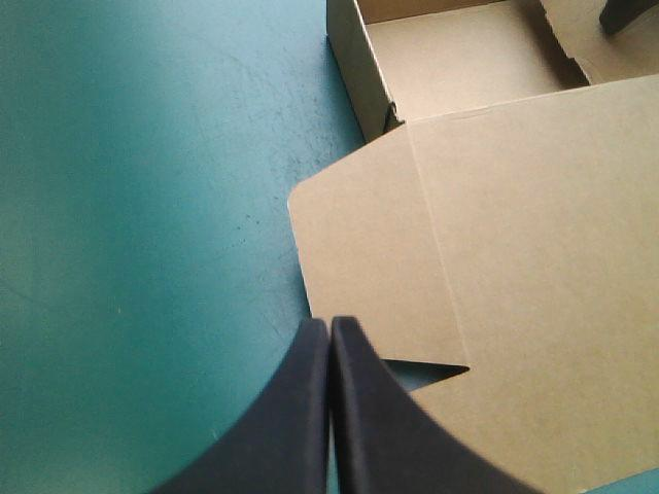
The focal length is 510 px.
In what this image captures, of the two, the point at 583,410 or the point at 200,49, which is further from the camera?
the point at 200,49

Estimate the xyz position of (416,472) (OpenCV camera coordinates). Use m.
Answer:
(0.011, 0.030, 0.061)

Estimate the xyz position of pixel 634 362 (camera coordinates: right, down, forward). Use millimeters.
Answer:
(174, 80, 289)

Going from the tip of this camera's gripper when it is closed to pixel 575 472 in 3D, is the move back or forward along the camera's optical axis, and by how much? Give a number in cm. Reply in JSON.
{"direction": "forward", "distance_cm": 15.5}

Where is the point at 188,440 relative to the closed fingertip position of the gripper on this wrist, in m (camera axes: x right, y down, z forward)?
(-0.098, 0.124, 0.243)

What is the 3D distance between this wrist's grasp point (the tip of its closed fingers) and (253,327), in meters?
0.29

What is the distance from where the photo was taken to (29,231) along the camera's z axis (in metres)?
0.43

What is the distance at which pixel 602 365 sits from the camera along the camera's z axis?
289 millimetres

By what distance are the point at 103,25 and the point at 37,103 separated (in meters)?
0.11

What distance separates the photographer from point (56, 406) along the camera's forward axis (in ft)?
1.22

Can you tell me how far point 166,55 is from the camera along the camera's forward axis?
0.52m

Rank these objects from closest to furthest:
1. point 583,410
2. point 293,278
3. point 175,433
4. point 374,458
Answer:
point 374,458, point 583,410, point 175,433, point 293,278

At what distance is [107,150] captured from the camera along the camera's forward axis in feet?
1.54

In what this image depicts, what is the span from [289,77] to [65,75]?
0.22 m

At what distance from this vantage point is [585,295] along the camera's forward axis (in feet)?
0.98

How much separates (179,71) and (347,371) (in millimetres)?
483

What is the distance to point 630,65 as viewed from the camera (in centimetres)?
47.1

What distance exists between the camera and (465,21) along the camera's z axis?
0.55 metres

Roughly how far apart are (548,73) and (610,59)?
0.06 metres

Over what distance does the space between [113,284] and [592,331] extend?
344 mm

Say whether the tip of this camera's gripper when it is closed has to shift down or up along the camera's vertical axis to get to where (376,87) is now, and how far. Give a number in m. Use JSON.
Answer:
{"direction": "up", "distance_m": 0.136}

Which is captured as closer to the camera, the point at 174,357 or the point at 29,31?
the point at 174,357

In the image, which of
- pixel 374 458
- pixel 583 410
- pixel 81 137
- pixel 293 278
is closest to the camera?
pixel 374 458

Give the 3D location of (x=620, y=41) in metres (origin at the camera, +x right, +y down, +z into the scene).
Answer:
(0.274, -0.168, 0.479)

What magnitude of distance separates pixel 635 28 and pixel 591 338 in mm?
340

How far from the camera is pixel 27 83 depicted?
0.50m
